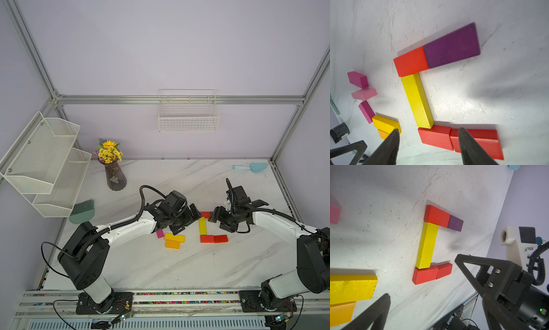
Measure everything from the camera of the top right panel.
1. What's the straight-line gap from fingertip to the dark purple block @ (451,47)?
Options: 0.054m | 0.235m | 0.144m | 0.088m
0.088m
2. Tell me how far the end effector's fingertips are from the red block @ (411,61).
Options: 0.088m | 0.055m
0.088m
